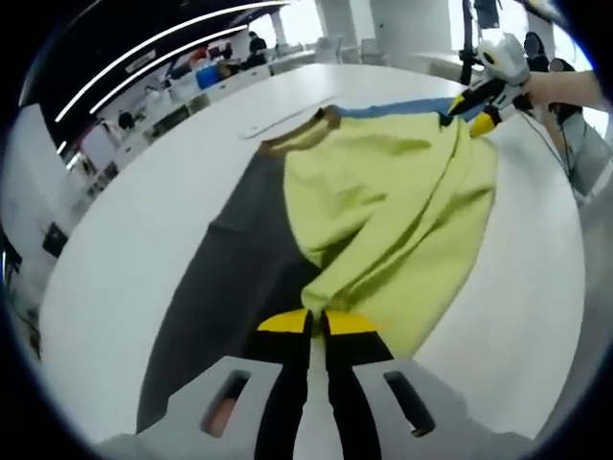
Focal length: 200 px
depth from camera for the yellow-green garment at (393,211)
[inches] A rough figure will do. Number only. 6
Which one is farther, camera-wise: the spot at pixel (160,263) or the dark template at (235,278)? spot at pixel (160,263)
Work out whether the spot at pixel (292,334) or the spot at pixel (191,194) is the more distant one. spot at pixel (191,194)
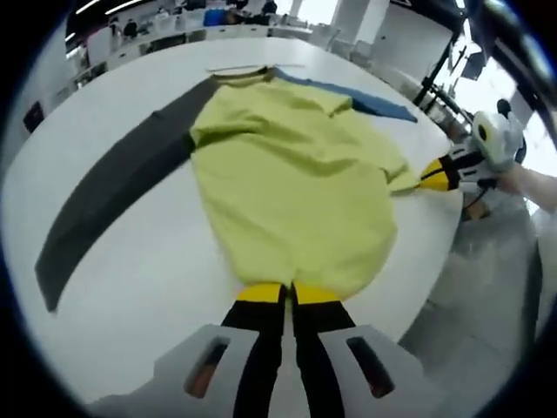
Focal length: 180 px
depth from camera for the spot at pixel (332,195)
[inches] A rough figure will do. Number only. 7
Which one is farther, camera-wise: the spot at pixel (183,136) or the spot at pixel (177,300)? spot at pixel (183,136)
Work out whether the spot at pixel (347,82) or the spot at pixel (333,259) is the more distant one. spot at pixel (347,82)
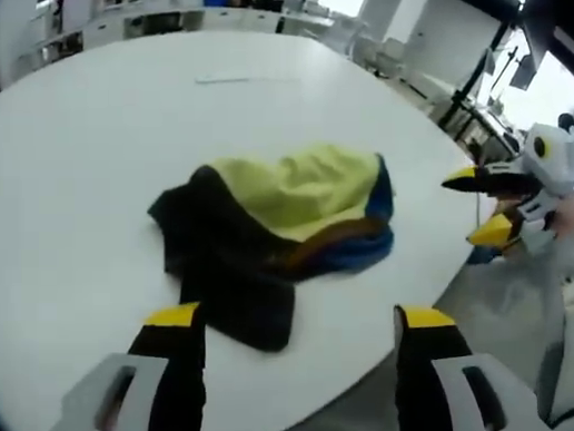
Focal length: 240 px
depth from camera for the crumpled garment at (271,225)
[inches] A rough figure will do. Number only. 9
Which one is farther, camera-wise: the spot at pixel (271,323) or the spot at pixel (385,244)? spot at pixel (385,244)
